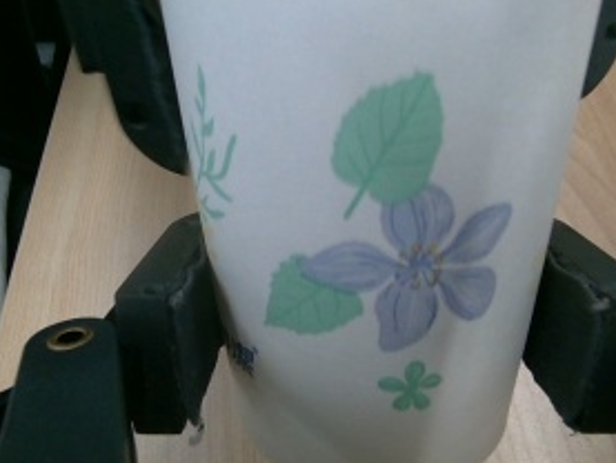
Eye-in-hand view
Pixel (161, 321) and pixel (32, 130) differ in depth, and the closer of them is pixel (161, 321).
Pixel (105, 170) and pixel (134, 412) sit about 7.5 in from each other.
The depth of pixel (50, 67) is 12.9 in.
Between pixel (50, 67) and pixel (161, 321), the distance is 12.9 in.
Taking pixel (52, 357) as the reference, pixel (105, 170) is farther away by 6.9 in.
